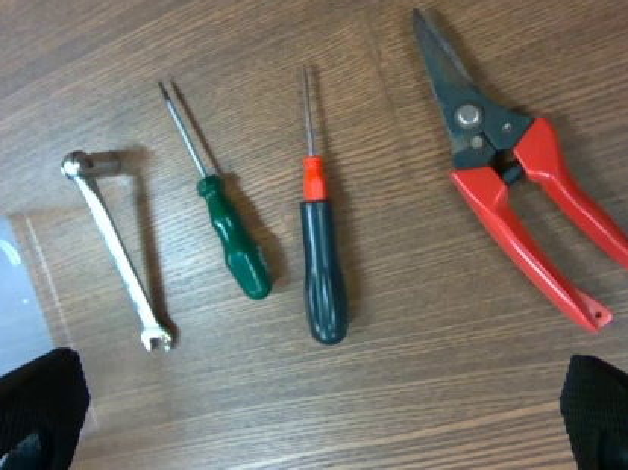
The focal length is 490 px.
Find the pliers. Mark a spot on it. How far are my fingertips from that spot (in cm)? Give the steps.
Where the fingertips would meet: pixel (322, 376), depth ≈ 9.5 cm
Pliers: pixel (495, 134), depth ≈ 23.4 cm
Ahead = object depth - fingertip depth = 23.4 - 9.5 = 13.9 cm
Right of the fingertips ≈ 8.2 cm
Down from the fingertips ≈ -6.4 cm
Straight-line distance = √(ahead² + right² + down²) = √(13.9² + 8.2² + (-6.4)²) = 17.4 cm
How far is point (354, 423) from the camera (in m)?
0.271
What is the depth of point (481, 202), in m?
0.233
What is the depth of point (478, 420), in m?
0.254
